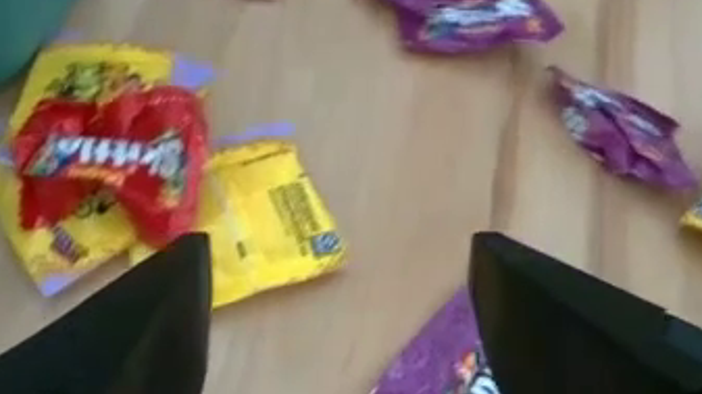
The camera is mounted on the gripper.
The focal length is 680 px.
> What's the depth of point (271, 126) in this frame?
Around 0.306 m.
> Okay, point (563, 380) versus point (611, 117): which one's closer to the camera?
Point (563, 380).
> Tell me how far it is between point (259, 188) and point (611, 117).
Around 0.182 m.
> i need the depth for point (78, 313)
Around 0.074 m.
